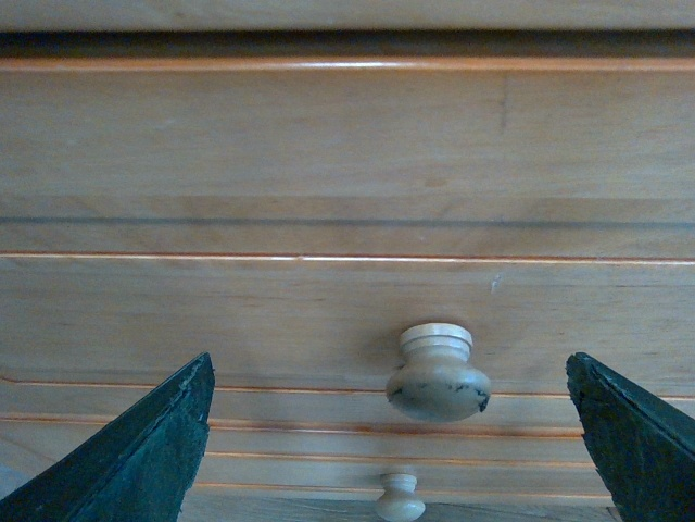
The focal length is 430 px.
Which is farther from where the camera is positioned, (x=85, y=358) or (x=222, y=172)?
(x=85, y=358)

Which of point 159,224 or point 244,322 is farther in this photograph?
point 244,322

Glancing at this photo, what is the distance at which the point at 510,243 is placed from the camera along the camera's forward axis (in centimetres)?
8.0

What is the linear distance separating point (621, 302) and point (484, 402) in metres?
0.04

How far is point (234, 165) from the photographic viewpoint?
6.8 centimetres

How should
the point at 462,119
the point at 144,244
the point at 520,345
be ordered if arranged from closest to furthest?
the point at 462,119 < the point at 144,244 < the point at 520,345

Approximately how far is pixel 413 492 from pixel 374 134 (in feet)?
0.69

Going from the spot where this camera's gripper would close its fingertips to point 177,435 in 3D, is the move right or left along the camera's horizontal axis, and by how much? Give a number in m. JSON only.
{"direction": "left", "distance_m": 0.041}

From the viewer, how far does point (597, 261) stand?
0.08 meters

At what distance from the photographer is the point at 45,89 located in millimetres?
60

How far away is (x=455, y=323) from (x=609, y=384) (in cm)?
3.3

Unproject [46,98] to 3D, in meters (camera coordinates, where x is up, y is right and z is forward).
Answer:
(0.024, -0.043, 0.061)

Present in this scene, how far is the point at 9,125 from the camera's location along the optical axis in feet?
0.21

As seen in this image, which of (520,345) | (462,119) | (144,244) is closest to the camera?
(462,119)

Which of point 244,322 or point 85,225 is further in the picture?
point 244,322

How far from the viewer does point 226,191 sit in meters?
0.07

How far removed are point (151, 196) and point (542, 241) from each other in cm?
7.0

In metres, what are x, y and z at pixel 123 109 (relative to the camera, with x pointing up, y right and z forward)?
(0.023, -0.032, 0.062)

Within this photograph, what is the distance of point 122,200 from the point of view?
2.95 inches

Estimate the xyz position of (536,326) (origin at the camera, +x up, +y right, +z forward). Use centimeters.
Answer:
(-1.4, 4.5, 10.2)

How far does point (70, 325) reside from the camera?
0.11 m

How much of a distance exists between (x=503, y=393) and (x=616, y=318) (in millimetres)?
44

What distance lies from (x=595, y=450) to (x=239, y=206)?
0.09m

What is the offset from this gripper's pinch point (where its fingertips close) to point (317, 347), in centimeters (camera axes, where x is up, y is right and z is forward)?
(0.1, -1.6, 1.2)

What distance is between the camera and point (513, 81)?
5.7 cm

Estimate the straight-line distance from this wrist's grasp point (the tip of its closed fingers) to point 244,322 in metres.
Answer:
0.03

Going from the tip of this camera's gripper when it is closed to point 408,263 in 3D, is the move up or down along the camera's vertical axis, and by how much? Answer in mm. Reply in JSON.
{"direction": "up", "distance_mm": 23}
